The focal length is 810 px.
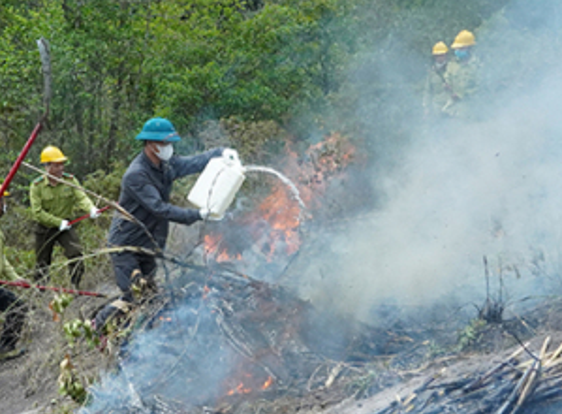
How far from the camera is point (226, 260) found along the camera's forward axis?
754cm

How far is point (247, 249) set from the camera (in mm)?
7744

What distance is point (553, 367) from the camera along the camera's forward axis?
175 inches

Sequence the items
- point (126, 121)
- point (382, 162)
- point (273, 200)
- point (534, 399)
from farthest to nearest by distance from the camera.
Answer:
point (126, 121)
point (382, 162)
point (273, 200)
point (534, 399)

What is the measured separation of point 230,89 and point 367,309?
29.2 feet

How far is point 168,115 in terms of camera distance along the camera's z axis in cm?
1451

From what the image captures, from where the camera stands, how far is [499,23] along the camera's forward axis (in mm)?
13041

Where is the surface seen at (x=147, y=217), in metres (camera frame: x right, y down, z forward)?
(-1.07, 0.08, 6.43)

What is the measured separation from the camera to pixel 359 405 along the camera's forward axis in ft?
14.8

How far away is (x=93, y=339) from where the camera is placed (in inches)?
205

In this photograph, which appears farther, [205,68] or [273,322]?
[205,68]

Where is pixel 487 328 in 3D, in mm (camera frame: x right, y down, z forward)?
(1312, 773, 5418)

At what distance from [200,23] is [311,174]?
283 inches

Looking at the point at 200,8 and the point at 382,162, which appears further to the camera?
the point at 200,8

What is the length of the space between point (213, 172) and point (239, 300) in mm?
1004

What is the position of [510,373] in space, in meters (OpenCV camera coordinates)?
(1.19, 0.87, 4.44)

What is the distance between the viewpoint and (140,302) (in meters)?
5.71

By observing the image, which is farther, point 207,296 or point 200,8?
point 200,8

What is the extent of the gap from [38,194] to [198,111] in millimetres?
6704

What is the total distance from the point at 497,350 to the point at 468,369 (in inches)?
16.0

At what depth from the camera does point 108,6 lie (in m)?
15.3

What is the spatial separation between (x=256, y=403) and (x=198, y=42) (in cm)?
1183

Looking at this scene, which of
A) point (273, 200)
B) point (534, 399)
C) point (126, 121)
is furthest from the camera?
point (126, 121)
